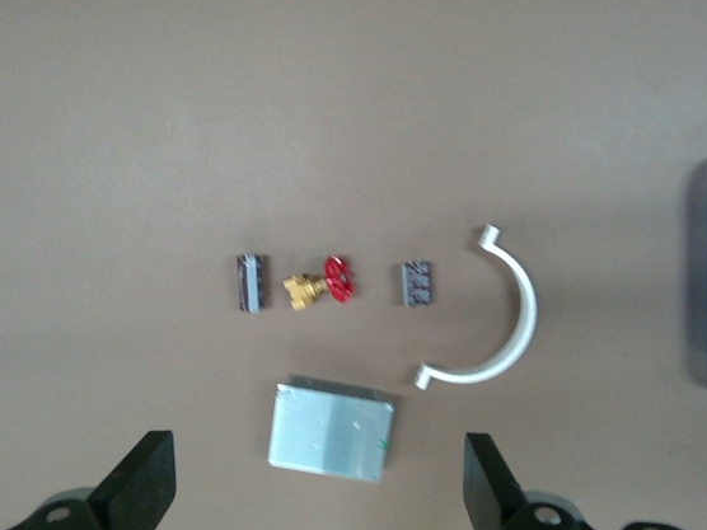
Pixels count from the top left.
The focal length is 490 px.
Pixel (491,60) is how far from the camera? Round it.
about 0.53m
Pixel (424,282) is how far from the camera? Round it.
about 0.54m
Pixel (151,284) is how far from the camera? Round it.
about 0.57m
